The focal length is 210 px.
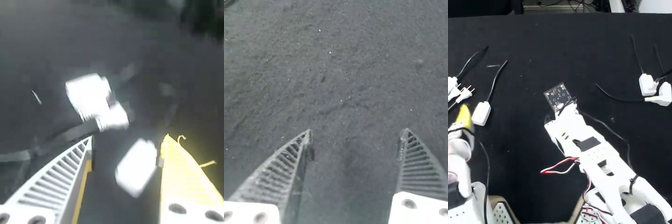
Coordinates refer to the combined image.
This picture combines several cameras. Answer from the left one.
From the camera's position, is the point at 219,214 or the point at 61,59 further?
the point at 61,59

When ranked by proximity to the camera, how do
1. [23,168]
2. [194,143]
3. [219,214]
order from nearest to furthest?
[219,214] → [23,168] → [194,143]

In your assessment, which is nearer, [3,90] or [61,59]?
[3,90]

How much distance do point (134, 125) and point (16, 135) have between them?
0.471 feet

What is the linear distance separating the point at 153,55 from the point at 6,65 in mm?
243

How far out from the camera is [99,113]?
27.5 centimetres

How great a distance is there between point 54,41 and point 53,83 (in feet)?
0.379

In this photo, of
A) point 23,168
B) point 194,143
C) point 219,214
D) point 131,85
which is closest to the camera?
point 219,214

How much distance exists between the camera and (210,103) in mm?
324

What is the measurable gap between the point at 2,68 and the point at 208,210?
1.097 ft

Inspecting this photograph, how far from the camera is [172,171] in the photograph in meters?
0.096

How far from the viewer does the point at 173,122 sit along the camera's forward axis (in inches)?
11.48

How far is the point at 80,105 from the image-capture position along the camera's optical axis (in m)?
0.281

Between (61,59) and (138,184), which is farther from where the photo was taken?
(61,59)

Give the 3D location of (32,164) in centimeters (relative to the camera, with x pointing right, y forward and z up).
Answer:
(-8.7, 23.3, -5.7)

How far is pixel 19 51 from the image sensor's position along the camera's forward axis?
1.161ft

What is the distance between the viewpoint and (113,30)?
0.421 metres

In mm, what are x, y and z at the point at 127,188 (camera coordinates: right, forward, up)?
(17, 228, -82)

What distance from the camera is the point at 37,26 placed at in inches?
16.08

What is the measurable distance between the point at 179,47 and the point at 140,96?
0.163 metres

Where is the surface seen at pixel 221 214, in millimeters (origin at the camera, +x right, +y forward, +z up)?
(36, 71, -34)

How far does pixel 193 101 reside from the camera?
1.055 feet

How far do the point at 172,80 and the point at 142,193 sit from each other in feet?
0.630
